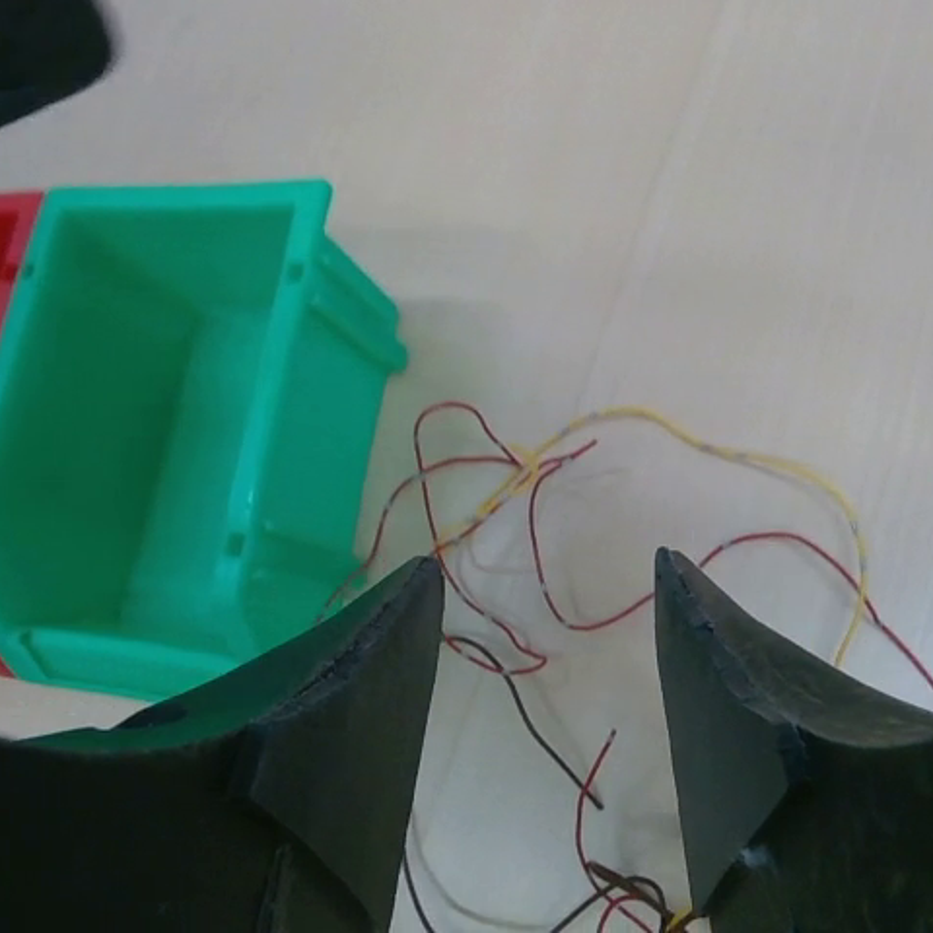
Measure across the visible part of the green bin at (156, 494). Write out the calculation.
True size ≈ 18.6 cm
Edges: (108, 691), (239, 185)
Size in pixels = sqrt((239 - 108)^2 + (691 - 185)^2) = 523 px
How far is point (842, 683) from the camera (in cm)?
8.5
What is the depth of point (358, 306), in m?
0.283
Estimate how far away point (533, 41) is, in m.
0.349
